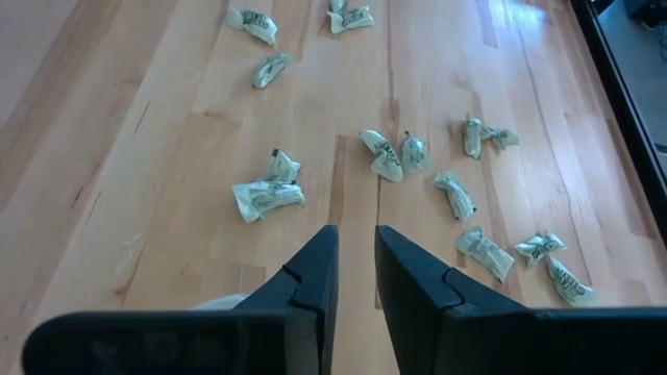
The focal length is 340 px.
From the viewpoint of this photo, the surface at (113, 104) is 275 mm away.
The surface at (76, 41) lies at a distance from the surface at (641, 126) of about 659 mm.
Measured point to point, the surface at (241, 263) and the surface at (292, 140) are 119 mm apart.
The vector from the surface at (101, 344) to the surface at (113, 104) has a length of 297 mm.
